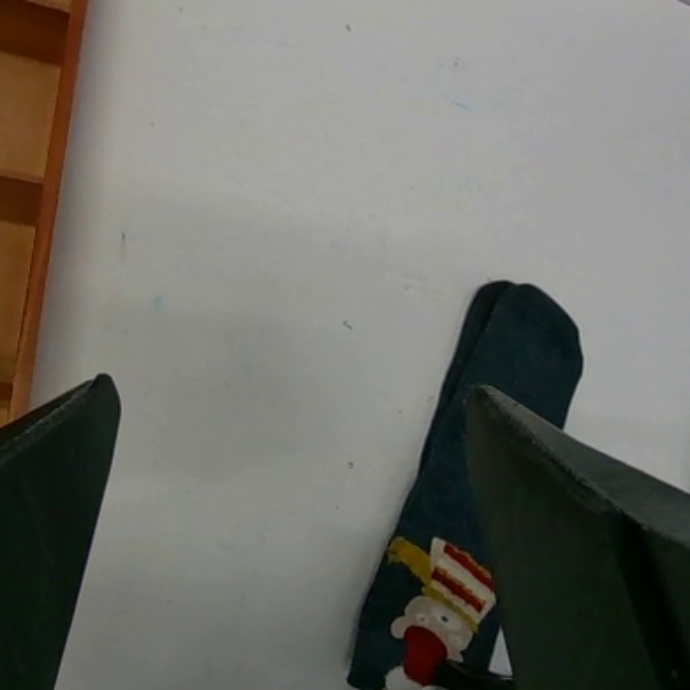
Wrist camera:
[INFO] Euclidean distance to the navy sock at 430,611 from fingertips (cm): 25.2
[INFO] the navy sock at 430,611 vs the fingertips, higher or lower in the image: lower
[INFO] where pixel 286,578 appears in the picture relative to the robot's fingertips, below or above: below
